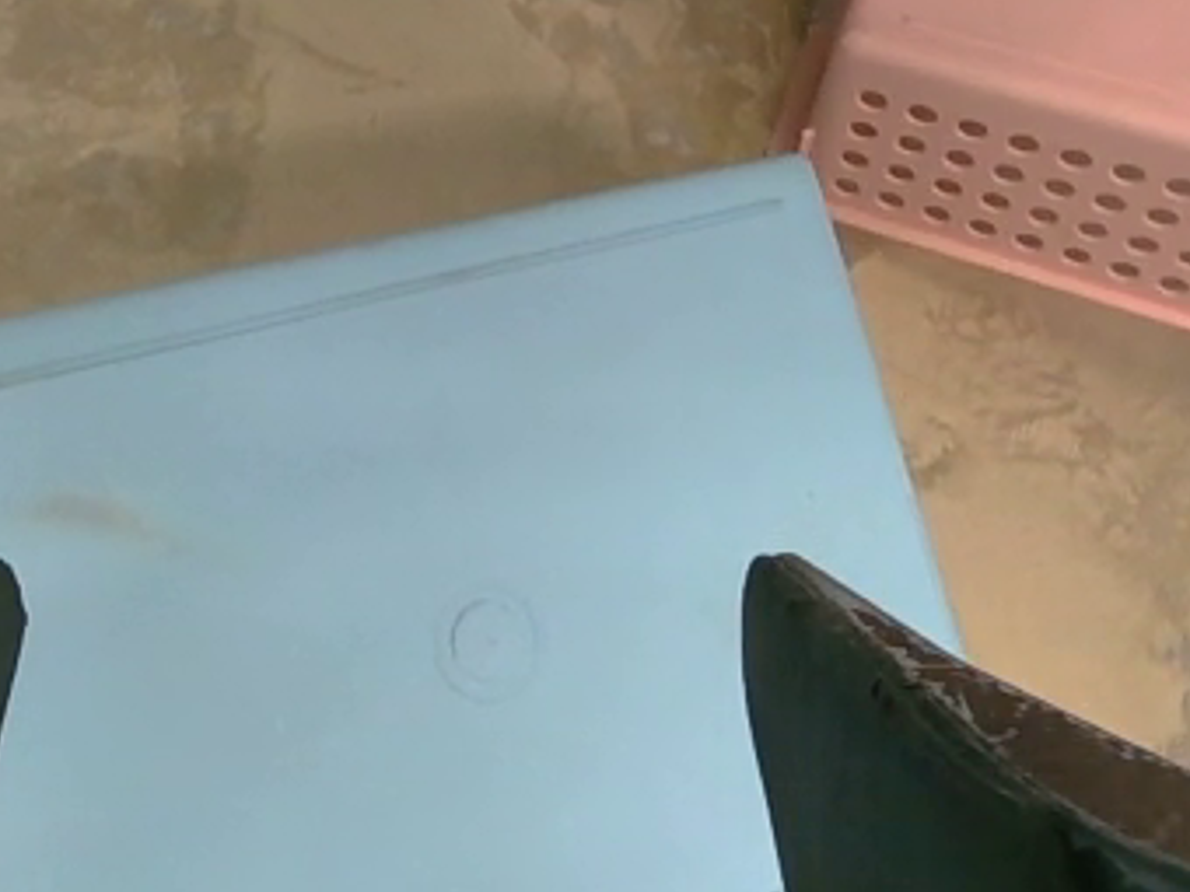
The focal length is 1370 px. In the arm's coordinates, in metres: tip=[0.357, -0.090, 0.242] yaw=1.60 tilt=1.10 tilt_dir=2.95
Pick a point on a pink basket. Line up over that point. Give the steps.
Pink basket: at (1184, 50)
Where the gripper would land: (128, 625)
Gap right in the picture ≈ 0.287 m
Gap up in the picture ≈ 0.165 m
Picture right, in the arm's axes = (cos(yaw), sin(yaw)) = (cos(1.60), sin(1.60)) = (-0.029, 1.000)
Picture up, in the arm's axes = (-sin(yaw), cos(yaw)) = (-1.000, -0.029)
Move = gap right × picture right + gap up × picture up = 0.287 × (-0.029, 1.000) + 0.165 × (-1.000, -0.029) = (-0.173, 0.282) m
Goal = tip + move = (0.357, -0.090) + (-0.173, 0.282) = (0.184, 0.192) m
Length of the move = √((-0.173)² + 0.282²) = 0.331 m
Lined up to begin with (within 0.02 m)? 0.331 ≥ 0.02, so no
